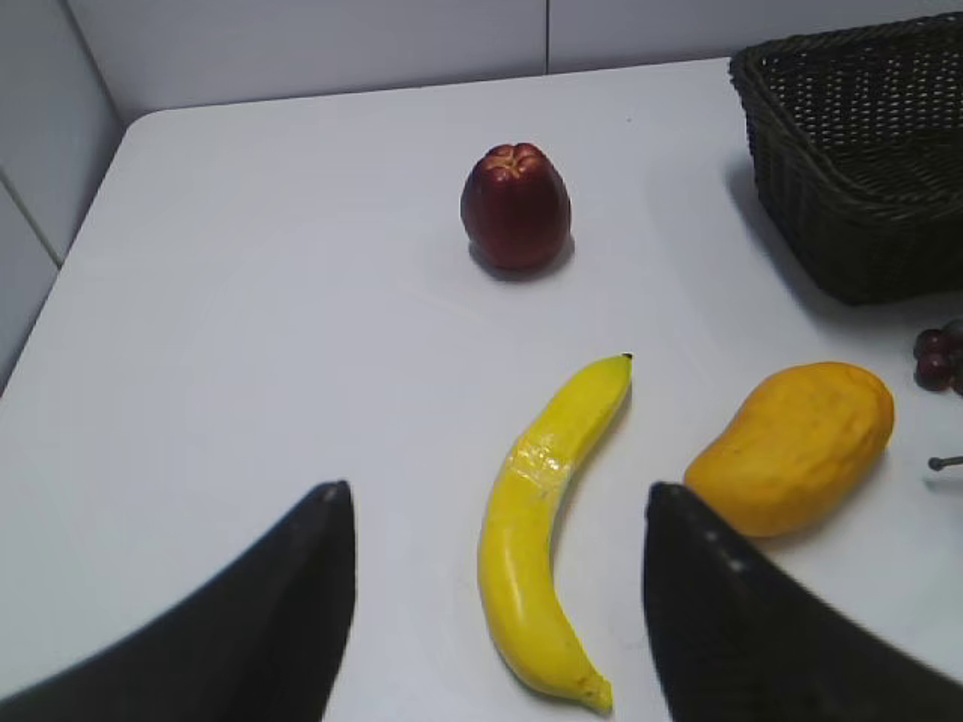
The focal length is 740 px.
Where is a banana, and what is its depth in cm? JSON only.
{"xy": [545, 527], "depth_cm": 34.3}
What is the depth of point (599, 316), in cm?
46.8
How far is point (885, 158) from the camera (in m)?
0.551
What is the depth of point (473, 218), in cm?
47.8
